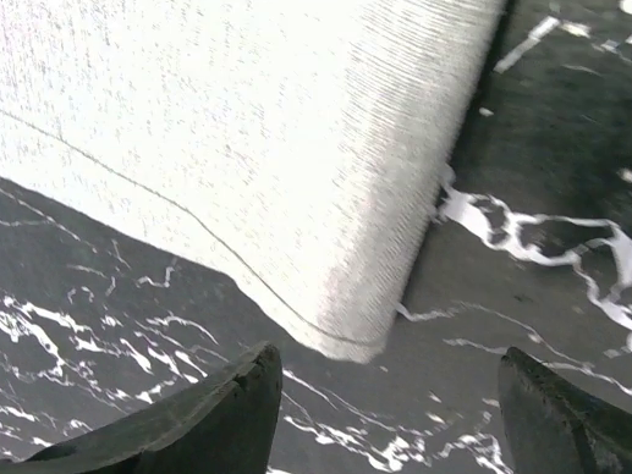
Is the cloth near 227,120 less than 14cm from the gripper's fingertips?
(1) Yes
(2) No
1
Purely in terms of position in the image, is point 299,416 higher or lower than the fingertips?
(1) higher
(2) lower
2
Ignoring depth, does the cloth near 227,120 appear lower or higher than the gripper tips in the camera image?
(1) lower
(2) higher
2
